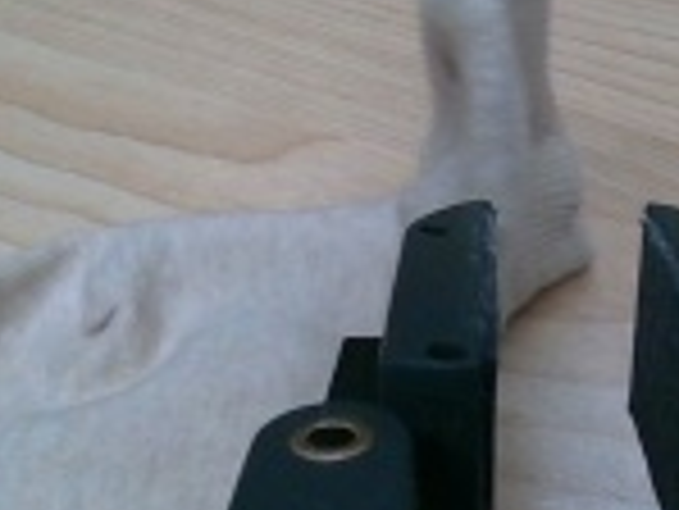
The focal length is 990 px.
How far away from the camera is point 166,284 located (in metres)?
0.180

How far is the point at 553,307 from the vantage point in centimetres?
16.7

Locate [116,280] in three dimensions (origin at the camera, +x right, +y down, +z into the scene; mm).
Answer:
(-38, 4, 180)

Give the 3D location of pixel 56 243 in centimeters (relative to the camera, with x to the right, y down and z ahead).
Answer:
(-5.0, -0.2, 18.9)

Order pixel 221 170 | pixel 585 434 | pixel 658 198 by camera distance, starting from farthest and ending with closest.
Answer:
pixel 221 170 → pixel 658 198 → pixel 585 434

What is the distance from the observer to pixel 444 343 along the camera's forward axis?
0.256 ft

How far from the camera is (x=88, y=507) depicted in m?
0.150

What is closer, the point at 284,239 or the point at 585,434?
the point at 585,434

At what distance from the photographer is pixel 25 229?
0.656ft

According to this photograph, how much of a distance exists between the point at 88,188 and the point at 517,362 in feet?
0.309

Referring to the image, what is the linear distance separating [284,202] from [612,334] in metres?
0.068

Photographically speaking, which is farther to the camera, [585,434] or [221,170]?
[221,170]

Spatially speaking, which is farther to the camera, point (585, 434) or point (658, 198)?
point (658, 198)

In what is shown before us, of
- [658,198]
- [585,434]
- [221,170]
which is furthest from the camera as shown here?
[221,170]

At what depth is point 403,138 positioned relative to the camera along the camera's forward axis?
0.199 metres

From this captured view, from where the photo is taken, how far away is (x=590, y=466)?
0.483ft

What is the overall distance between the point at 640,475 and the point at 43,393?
98mm

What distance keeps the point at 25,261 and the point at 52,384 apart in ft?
0.081

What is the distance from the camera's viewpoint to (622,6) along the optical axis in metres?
0.214

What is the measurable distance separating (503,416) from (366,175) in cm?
6.0

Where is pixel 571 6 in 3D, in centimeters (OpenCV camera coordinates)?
(5.2, -5.5, 21.6)

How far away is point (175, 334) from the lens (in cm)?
17.6
